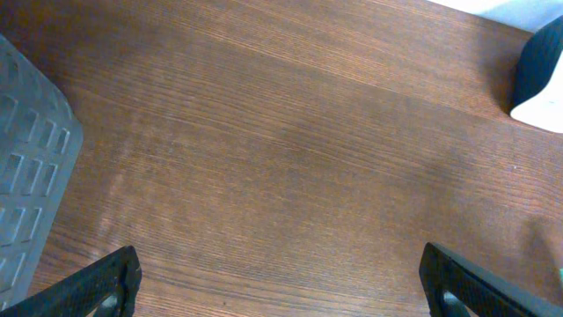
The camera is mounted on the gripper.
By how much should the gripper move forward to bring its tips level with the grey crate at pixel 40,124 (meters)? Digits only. 0.131
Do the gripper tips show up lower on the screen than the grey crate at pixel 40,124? yes
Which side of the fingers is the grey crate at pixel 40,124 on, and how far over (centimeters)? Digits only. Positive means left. 18.2
